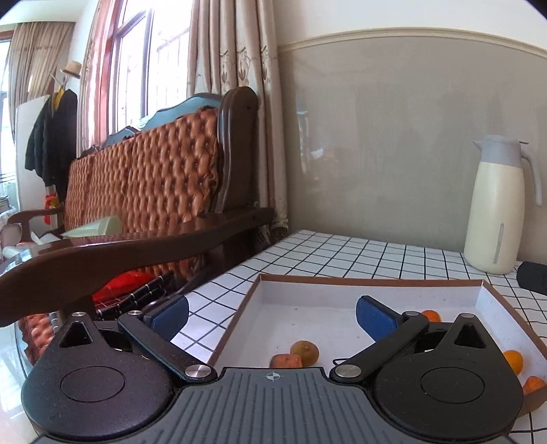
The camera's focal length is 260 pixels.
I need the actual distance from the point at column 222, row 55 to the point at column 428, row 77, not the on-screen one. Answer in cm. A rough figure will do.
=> 59 cm
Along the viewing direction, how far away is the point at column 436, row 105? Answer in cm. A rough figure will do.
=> 46 cm
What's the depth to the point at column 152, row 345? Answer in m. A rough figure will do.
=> 0.07 m
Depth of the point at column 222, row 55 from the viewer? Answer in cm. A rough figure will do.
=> 63 cm
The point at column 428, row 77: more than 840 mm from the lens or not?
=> Nope
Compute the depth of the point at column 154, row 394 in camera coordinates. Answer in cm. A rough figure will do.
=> 5 cm
